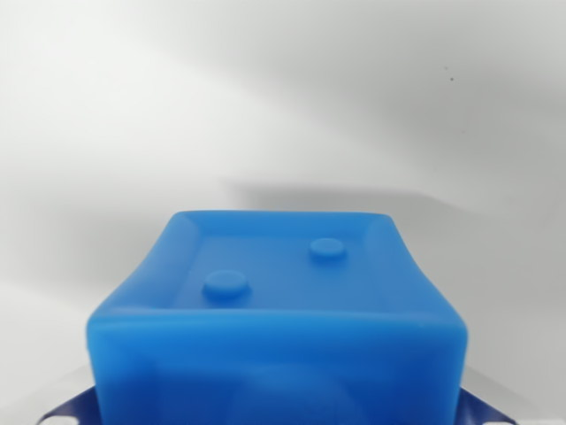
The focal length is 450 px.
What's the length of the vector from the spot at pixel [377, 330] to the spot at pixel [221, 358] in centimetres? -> 2.4
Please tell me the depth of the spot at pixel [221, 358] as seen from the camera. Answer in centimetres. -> 7.0
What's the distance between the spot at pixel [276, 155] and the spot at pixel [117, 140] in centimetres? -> 4.9
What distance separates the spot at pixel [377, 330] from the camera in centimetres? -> 6.8
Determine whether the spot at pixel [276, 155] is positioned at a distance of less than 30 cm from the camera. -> yes
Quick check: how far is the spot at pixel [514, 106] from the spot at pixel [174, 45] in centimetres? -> 10.2
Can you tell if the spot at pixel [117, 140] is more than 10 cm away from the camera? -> yes
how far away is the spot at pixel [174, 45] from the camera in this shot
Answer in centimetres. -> 13.1
